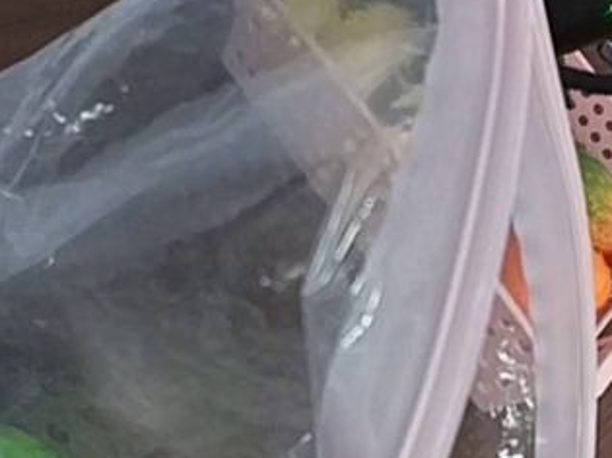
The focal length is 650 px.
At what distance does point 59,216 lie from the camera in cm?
30.5

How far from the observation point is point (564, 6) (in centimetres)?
26.5

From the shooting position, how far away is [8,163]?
1.008ft

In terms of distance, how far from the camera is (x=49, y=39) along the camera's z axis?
1.156ft

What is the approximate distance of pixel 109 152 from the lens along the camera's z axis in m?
0.310

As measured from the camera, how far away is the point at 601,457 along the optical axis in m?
0.384
